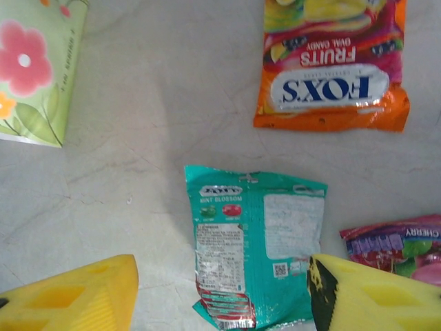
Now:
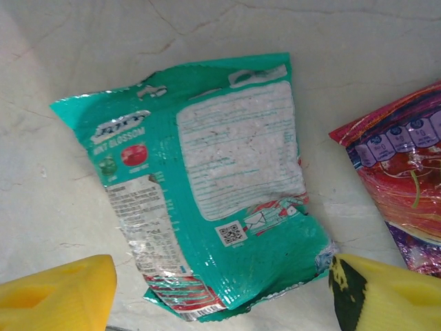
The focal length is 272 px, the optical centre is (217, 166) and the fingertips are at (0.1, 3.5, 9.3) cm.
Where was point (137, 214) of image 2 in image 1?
[220, 245]
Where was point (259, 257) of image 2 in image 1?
[288, 291]
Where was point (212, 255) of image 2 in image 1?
[263, 281]
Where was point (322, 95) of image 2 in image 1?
[338, 210]
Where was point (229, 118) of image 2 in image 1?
[292, 207]
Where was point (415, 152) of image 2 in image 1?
[380, 252]
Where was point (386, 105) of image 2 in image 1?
[370, 225]
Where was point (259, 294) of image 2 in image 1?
[276, 321]
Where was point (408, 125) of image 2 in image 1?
[379, 237]
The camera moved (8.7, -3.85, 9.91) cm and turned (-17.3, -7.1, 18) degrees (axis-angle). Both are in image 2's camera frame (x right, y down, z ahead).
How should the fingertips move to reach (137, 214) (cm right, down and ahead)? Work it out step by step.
Match in image 1: (220, 245)
Lens distortion: small
Without the rotation = (220, 245) rotated by (17.3, 7.1, -18) degrees = (264, 153)
Parallax in x = 264 - 137 = 127 px
Pixels from centre = 264 - 217 = 47 px
Depth = (focal length × move right - pixels from centre × move ahead) / parallax = (272 × 8.7 - 47 × 9.91) / 127 = (2366.4 - 465.77) / 127 = 1900.63 / 127 = 15.0 cm
Right of the camera = (x - centre x) × depth / focal length = (137 - 217) × 15.0 / 272 = -4.4 cm
Down from the camera = (y - centre y) × depth / focal length = (214 - 166) × 15.0 / 272 = 2.6 cm
From the fingertips = (right, down, depth) - fingertips = (-4.4, 2.6, 15.0) - (0.1, 3.5, 9.3) = (-4.5, -0.9, 5.7) cm
Would closing now pinch that exact spot? no
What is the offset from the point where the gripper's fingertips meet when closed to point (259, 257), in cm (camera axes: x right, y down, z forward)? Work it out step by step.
Match in image 1: (288, 291)
Lens distortion: small
Without the rotation = (288, 291) rotated by (17.3, 7.1, -18) degrees = (341, 174)
Parallax in y = 174 - 257 = -83 px
Pixels from centre = 174 - 166 = 8 px
Depth = (focal length × move down - pixels from centre × move ahead) / parallax = (272 × (-3.85) - 8 × 9.91) / (-83) = (-1047.2 - 79.28) / (-83) = -1126.48 / (-83) = 13.6 cm
Right of the camera = (x - centre x) × depth / focal length = (259 - 217) × 13.6 / 272 = 2.1 cm
Down from the camera = (y - centre y) × depth / focal length = (257 - 166) × 13.6 / 272 = 4.5 cm
From the fingertips = (right, down, depth) - fingertips = (2.1, 4.5, 13.6) - (0.1, 3.5, 9.3) = (2.0, 1.0, 4.3) cm
Would closing now pinch that exact spot? no
